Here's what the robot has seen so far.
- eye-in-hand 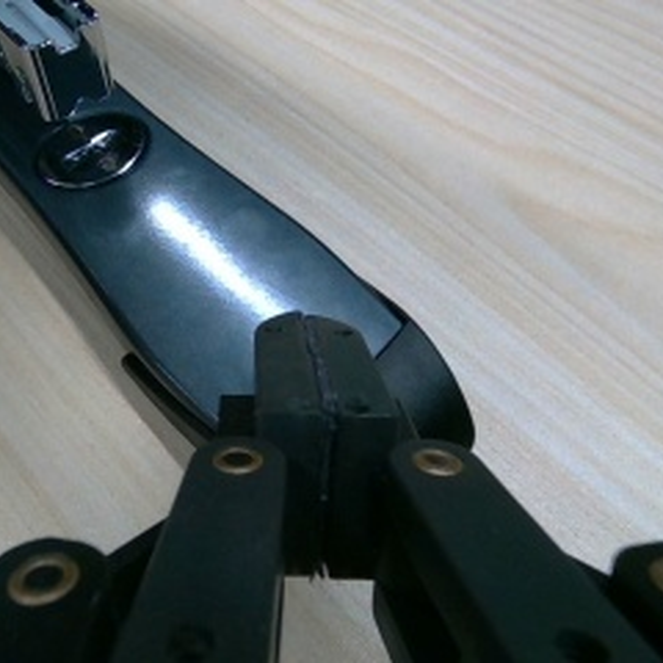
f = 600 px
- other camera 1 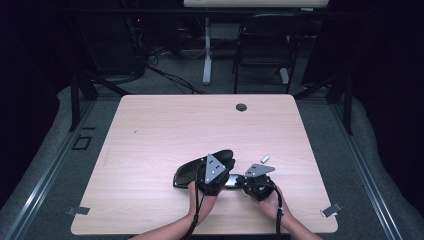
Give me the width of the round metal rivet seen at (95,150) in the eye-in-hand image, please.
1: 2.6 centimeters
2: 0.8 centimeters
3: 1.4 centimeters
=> 1: 2.6 centimeters
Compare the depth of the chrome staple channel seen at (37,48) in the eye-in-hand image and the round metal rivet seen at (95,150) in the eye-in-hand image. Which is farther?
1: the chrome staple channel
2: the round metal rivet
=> 2: the round metal rivet
